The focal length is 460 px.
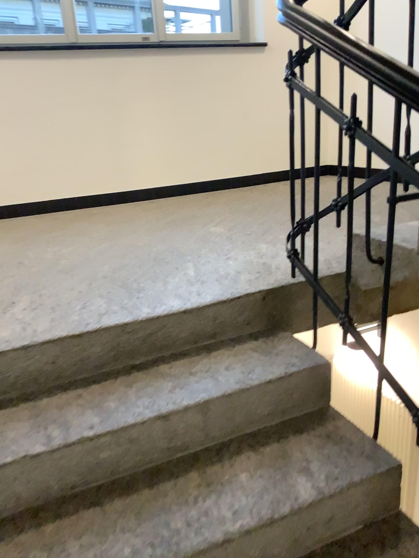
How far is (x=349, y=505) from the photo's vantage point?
1165 mm

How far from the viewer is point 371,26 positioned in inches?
135

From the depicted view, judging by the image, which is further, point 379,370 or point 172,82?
point 172,82

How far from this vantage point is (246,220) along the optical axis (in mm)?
2684

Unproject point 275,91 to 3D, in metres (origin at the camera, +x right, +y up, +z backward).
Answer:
(0.55, 1.50, -3.82)

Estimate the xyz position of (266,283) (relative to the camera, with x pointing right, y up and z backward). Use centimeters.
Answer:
(21, -4, -166)

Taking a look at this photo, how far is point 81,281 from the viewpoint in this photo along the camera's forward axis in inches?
72.2

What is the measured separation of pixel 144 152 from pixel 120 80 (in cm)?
53

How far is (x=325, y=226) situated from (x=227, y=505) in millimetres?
1451

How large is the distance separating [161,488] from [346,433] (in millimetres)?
542

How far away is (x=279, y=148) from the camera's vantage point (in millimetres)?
3957

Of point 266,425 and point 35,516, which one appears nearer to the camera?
point 35,516

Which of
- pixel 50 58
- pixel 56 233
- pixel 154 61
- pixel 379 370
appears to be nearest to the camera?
pixel 379 370

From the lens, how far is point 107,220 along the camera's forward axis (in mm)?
2996

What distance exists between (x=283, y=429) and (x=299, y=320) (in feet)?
1.48

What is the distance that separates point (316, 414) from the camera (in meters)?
1.43

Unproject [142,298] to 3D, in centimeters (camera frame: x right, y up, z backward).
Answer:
(-23, -9, -161)

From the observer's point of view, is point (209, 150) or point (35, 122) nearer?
point (35, 122)

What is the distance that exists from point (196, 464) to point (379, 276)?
0.92 metres

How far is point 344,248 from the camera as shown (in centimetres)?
144

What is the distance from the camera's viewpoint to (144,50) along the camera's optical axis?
3342mm

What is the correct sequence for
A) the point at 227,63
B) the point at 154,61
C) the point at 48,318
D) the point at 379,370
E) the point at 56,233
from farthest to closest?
the point at 227,63, the point at 154,61, the point at 56,233, the point at 48,318, the point at 379,370

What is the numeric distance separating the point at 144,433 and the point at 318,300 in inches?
31.4
